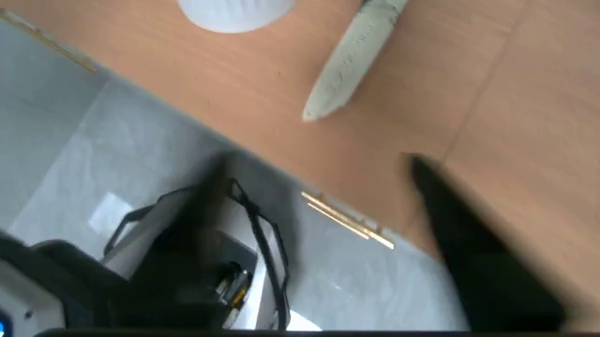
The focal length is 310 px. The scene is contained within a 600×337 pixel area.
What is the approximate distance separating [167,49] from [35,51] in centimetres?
91.3

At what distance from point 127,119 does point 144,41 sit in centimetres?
96.9

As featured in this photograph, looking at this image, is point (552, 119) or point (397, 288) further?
point (397, 288)

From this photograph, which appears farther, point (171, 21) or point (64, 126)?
point (64, 126)

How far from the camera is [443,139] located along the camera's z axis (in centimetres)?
30.5

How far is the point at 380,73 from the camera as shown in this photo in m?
0.321

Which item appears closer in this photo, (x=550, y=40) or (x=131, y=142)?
(x=550, y=40)

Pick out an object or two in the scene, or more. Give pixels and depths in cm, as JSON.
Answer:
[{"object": "knife", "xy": [356, 58], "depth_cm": 32.1}]

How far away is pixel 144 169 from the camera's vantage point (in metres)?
1.164

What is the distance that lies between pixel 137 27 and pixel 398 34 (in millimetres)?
292

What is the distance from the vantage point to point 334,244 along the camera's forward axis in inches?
39.89

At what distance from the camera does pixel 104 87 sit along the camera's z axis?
119.4 centimetres

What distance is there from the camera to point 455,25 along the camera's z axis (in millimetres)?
326

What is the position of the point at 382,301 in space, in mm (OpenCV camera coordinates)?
(269, 417, 975)

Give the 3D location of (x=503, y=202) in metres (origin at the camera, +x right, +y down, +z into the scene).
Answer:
(0.195, 0.030, 0.290)

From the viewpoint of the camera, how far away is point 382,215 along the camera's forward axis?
0.295 meters

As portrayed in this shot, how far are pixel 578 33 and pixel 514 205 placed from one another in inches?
7.80

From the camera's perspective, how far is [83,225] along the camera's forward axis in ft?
3.885
